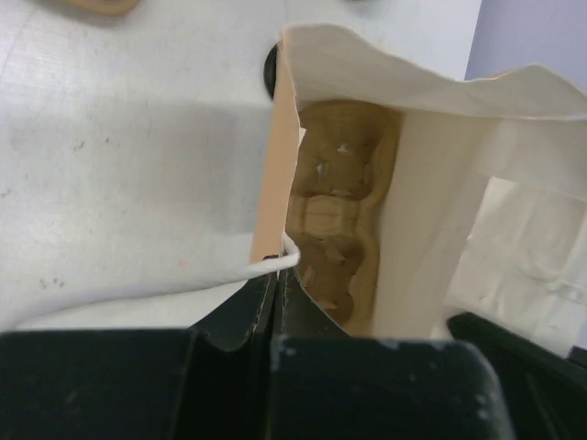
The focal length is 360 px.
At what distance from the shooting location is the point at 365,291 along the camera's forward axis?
0.873 feet

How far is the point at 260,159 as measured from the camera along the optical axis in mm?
480

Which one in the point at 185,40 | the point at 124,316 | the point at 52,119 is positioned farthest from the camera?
the point at 124,316

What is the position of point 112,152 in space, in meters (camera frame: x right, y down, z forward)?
(-0.191, -0.076, 0.381)

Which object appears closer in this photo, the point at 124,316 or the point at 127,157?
the point at 127,157

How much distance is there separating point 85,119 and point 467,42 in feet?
2.086

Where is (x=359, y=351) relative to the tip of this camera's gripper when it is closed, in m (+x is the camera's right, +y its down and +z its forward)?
(0.011, -0.006, -0.117)

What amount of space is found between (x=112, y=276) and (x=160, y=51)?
0.840ft

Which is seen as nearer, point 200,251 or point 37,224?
point 37,224

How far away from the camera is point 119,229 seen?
40.7 cm

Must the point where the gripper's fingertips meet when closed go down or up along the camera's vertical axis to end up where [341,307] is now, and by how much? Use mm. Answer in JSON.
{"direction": "down", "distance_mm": 46}

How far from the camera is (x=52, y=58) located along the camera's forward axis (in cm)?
33.1

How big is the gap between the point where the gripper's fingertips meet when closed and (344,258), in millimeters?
139

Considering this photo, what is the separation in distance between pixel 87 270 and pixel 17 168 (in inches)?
4.98

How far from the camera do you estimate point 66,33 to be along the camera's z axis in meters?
0.331

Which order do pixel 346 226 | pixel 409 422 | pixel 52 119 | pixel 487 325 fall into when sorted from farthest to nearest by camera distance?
1. pixel 52 119
2. pixel 346 226
3. pixel 487 325
4. pixel 409 422

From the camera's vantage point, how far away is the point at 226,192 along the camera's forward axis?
1.529 feet

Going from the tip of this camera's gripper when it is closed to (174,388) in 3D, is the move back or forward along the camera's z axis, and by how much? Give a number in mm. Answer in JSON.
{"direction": "back", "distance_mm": 117}

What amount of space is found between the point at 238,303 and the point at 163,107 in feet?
1.184

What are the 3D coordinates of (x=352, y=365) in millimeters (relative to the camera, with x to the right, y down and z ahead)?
(5, 12, 31)

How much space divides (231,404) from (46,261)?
0.405 metres

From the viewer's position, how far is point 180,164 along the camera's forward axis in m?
0.424

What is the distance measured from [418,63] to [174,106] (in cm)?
41.1

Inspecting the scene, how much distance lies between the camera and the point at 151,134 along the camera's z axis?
398mm

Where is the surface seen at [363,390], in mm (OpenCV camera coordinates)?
(6, 14, 30)

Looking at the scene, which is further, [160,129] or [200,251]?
[200,251]

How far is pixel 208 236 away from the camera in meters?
0.471
